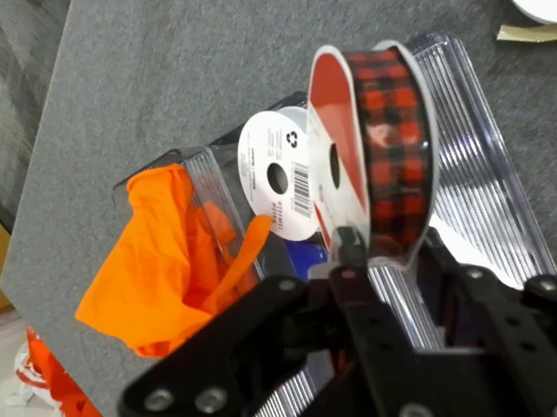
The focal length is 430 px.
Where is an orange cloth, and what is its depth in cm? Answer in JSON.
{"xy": [165, 282], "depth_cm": 21.3}
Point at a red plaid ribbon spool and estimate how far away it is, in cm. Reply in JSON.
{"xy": [374, 123], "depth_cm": 13.7}
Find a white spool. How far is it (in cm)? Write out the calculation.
Pixel: (274, 145)
Edge pixels: (268, 111), (282, 237)
Size in the image = √((282 − 268)² + (237 − 111)²) = 127 px
Real size ≈ 7.9 cm
Distance from the camera = focal length × real size / size in the image = 430 × 7.9 / 127 = 26.7 cm
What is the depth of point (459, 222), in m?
0.282
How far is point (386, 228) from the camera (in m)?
0.145
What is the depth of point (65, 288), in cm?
52.2
